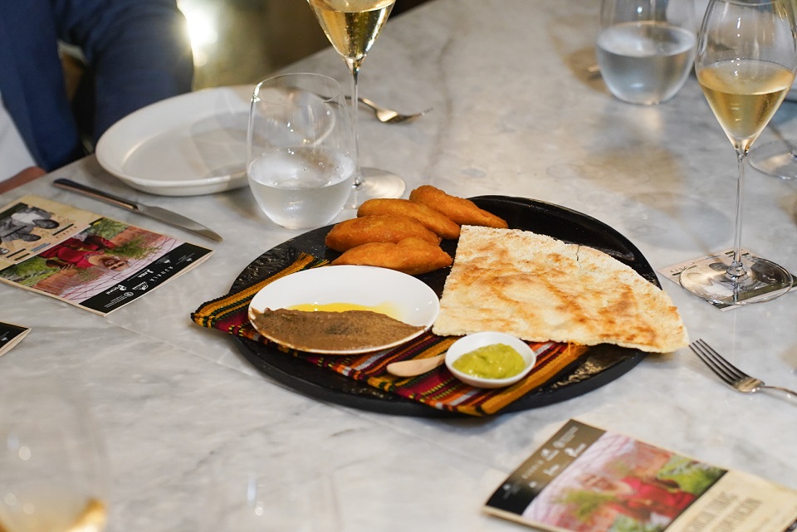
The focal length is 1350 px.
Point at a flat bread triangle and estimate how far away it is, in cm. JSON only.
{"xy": [552, 293], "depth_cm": 102.0}
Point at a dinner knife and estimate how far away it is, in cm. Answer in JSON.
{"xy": [140, 208], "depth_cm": 122.9}
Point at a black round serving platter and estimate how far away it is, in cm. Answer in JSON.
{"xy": [383, 402], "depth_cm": 93.6}
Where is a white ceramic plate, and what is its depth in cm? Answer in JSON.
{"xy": [354, 292], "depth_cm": 104.0}
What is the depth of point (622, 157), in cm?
132.1
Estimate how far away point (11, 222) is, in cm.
122.6
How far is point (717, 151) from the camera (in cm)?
131.9
